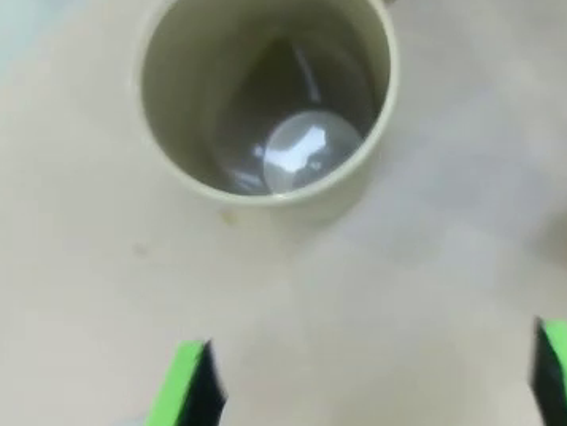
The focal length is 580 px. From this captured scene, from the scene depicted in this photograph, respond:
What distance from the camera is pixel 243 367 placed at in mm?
329

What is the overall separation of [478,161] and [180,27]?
19.8 centimetres

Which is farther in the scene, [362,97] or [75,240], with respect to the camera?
[75,240]

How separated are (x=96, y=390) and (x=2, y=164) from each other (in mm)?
165

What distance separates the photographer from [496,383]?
305 millimetres

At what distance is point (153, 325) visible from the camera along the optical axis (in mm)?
339

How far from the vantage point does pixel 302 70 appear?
0.28 meters

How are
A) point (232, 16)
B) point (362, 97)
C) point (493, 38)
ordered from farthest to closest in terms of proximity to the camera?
1. point (493, 38)
2. point (362, 97)
3. point (232, 16)

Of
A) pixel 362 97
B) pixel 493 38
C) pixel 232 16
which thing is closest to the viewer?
pixel 232 16

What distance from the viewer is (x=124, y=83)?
0.36 meters

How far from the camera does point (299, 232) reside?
330 millimetres

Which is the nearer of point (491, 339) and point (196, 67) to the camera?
point (196, 67)

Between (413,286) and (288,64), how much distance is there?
143mm

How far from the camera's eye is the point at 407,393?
31.3cm

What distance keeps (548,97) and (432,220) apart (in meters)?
0.10

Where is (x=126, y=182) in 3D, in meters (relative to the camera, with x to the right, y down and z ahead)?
(-0.098, -0.018, 0.350)

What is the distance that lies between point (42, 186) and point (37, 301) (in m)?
0.07

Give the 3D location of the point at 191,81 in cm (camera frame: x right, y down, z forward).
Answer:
(-3.7, -5.1, 22.0)

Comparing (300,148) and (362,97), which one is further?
(300,148)

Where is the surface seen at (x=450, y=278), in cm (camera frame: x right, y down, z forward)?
(9.4, 3.8, 31.5)

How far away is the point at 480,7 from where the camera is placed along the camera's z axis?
0.33m

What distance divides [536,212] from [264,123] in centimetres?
16.4

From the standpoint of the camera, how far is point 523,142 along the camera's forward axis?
12.37 inches
